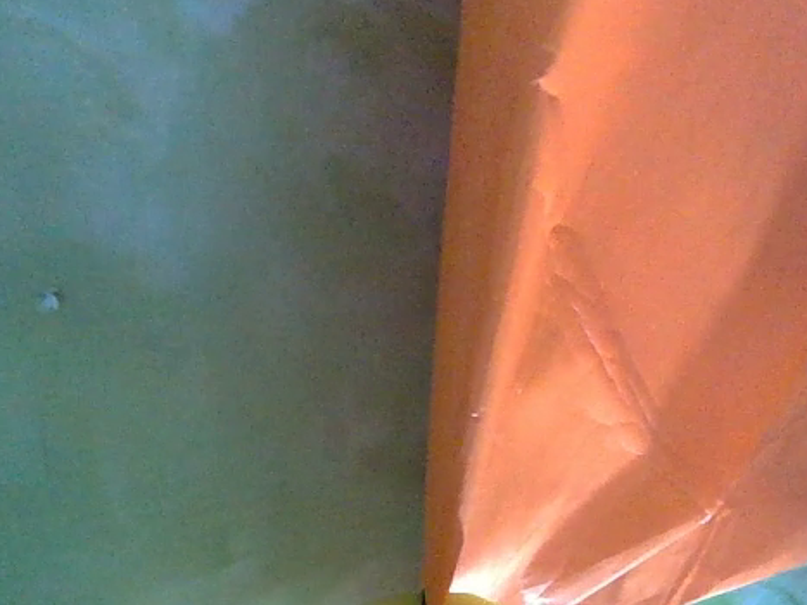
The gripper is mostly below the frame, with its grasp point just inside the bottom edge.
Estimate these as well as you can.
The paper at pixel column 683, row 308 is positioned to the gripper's right.
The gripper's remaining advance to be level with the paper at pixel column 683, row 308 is 63 mm.
